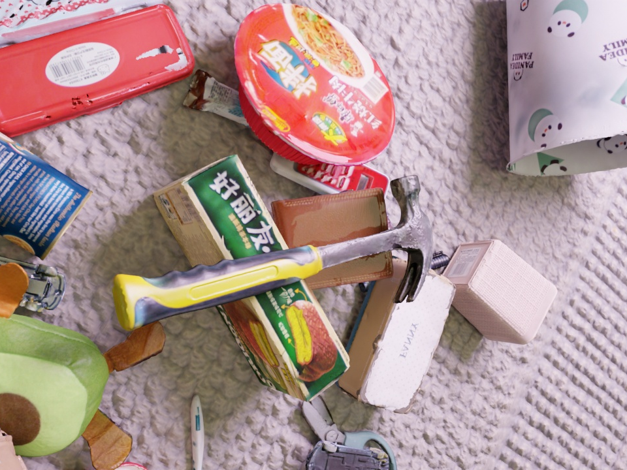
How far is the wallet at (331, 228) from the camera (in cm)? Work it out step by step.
Opposite edges: (277, 227), (386, 213)
True size ≈ 11.9 cm
Apparent size = √((386 − 277)² + (227 − 213)²) = 110 px
Focal length ≈ 600 px
Distance from the camera = focal length × true size ÷ apparent size = 600 × 11.9 ÷ 110 = 64.9 cm
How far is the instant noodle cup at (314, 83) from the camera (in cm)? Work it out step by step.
Opposite edges: (239, 91), (391, 92)
True size ≈ 16.2 cm
Apparent size = √((391 − 239)² + (92 − 91)²) = 152 px
Distance from the camera = focal length × true size ÷ apparent size = 600 × 16.2 ÷ 152 = 63.9 cm
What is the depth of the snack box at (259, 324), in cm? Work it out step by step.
Opposite edges: (192, 172), (317, 396)
True size ≈ 25.5 cm
Apparent size = √((317 − 192)² + (396 − 172)²) = 257 px
Distance from the camera = focal length × true size ÷ apparent size = 600 × 25.5 ÷ 257 = 59.5 cm
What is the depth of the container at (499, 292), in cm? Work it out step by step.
Opposite edges: (452, 256), (539, 328)
True size ≈ 14.3 cm
Apparent size = √((539 − 452)² + (328 − 256)²) = 113 px
Distance from the camera = focal length × true size ÷ apparent size = 600 × 14.3 ÷ 113 = 75.9 cm
